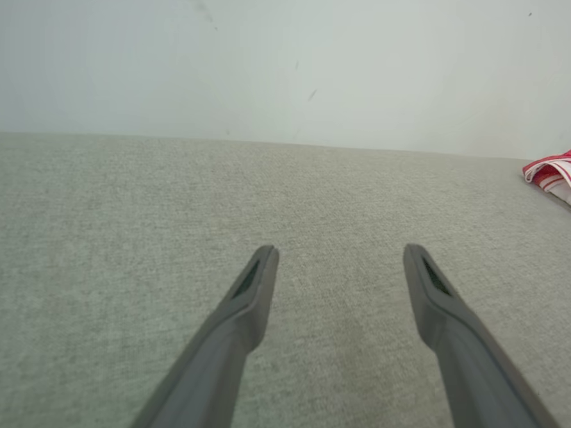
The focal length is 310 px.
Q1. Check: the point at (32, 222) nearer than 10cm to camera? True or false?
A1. false

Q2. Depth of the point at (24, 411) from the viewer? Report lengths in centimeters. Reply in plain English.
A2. Looking through the camera, the point at (24, 411) is about 8.6cm away.

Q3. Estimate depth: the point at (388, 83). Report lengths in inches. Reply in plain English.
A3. The camera is separated from the point at (388, 83) by 20.6in.

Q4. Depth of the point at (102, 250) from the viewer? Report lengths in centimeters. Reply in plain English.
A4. The z-distance from the camera to the point at (102, 250) is 13.9cm.

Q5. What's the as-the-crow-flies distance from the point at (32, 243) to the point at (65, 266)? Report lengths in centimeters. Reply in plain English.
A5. Taking depth into account, the point at (32, 243) and the point at (65, 266) are 2.1cm apart.

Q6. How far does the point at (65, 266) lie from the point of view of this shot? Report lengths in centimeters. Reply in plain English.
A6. Relative to the camera, the point at (65, 266) sits at a depth of 13.0cm.

